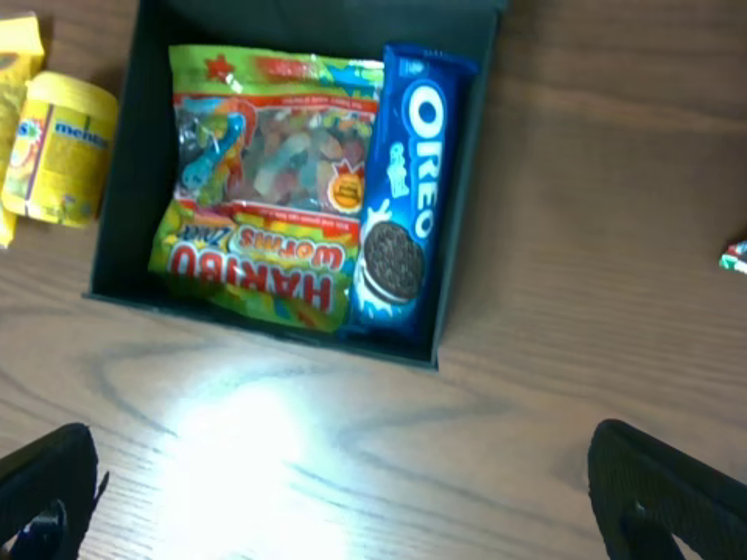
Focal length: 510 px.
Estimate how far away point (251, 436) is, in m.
0.35
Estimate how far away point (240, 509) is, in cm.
34.8
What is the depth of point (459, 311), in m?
0.32
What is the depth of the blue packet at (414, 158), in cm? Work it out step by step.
Actual size ≈ 16.3 cm
Opposite edges: (388, 329), (432, 50)
Size in the image = sqrt((432 - 388)^2 + (329 - 50)^2) = 282 px
Distance from the camera = focal length * actual size / size in the image = 510 * 16.3 / 282 = 29.5 cm
